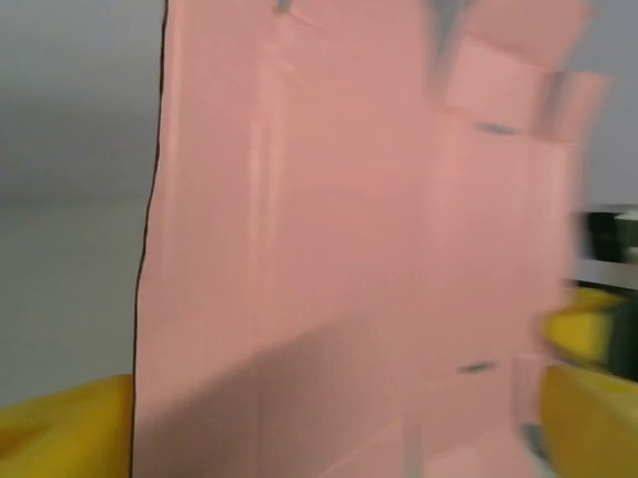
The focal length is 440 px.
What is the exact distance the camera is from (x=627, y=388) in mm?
78

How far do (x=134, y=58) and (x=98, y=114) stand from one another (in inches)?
3.74

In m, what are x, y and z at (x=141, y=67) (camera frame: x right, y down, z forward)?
(-0.237, -0.229, 0.582)

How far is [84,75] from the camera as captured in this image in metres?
0.540

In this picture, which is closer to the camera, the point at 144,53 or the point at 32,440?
the point at 32,440

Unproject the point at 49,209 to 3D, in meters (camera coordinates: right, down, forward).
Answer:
(-0.353, -0.039, 0.574)

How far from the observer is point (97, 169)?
0.671 meters

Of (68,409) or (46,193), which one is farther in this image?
(46,193)

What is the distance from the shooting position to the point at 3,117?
1.705 ft

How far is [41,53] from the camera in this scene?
48.8cm

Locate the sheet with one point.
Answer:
(307, 244)

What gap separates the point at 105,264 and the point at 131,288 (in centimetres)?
4.8

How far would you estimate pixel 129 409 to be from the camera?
3.60 inches

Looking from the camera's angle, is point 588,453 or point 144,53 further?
point 144,53

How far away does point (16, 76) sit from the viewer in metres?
0.491

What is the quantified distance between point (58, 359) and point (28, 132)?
11.91 inches

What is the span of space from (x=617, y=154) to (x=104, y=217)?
2.566 feet

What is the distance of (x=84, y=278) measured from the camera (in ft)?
1.709
